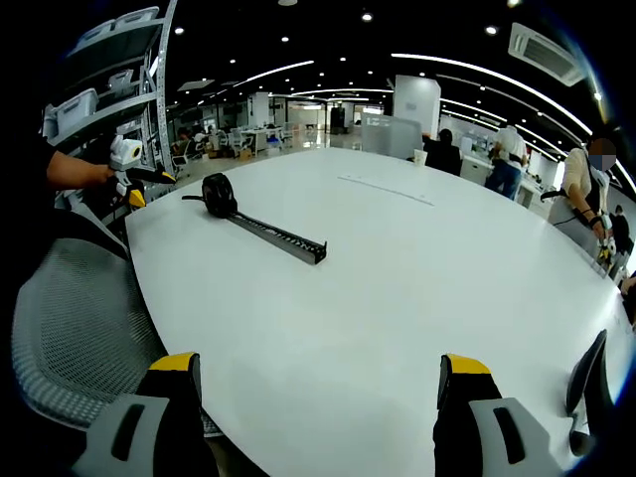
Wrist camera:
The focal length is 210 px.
### What distance separates the surface at x=202, y=345 from the camera? (Unit: centimeters)
17.1

### The surface at x=359, y=417 further away than the surface at x=375, y=89? (yes/no)
no

### how far is the surface at x=240, y=374 from the surface at x=369, y=130 in real life
(Unit: centimeters)
136.6

### Depth estimate for the surface at x=369, y=130, please. (Unit: centimeters)
113.5

### Next: the surface at x=240, y=374 or the surface at x=272, y=280, which is closer to the camera?
surface at x=240, y=374

